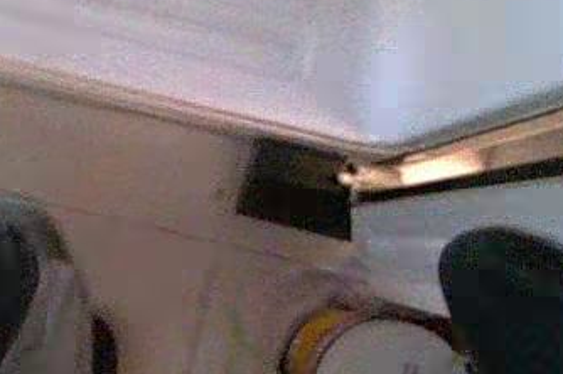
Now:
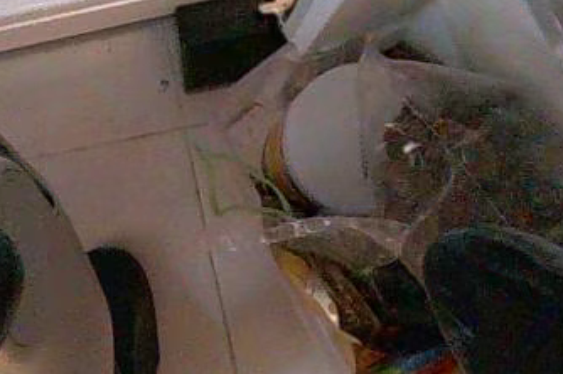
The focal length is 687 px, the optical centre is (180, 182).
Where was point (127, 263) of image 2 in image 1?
[106, 341]
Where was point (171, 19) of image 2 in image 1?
[252, 141]
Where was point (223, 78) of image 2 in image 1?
[274, 213]
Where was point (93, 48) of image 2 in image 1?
[168, 130]
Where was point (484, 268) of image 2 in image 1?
on the gripper
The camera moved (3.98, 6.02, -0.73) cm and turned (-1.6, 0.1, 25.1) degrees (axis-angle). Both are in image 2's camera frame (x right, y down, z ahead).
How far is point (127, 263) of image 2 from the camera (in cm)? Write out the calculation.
In image 1: (106, 341)
Lens distortion: small
Without the rotation = (106, 341) rotated by (1.6, -0.1, -25.1) degrees = (175, 338)
Disparity in y = 338 − 263 = 75 px
Pixels from centre = 338 − 182 = 156 px
Depth = (focal length × move down − pixels from centre × move ahead) ÷ disparity = (687 × 6.02 − 156 × (-0.73)) ÷ 75 = (4135.74 − (-113.88)) ÷ 75 = 4249.62 ÷ 75 = 56.7 cm
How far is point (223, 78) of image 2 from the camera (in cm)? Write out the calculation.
In image 1: (274, 213)
Lens distortion: small
Without the rotation = (274, 213) rotated by (1.6, -0.1, -25.1) degrees = (273, 152)
Disparity in y = 152 − 78 = 74 px
Pixels from centre = 152 − 182 = -30 px
Depth = (focal length × move down − pixels from centre × move ahead) ÷ disparity = (687 × 6.02 − (-30) × (-0.73)) ÷ 74 = (4135.74 − 21.9) ÷ 74 = 4113.84 ÷ 74 = 55.6 cm
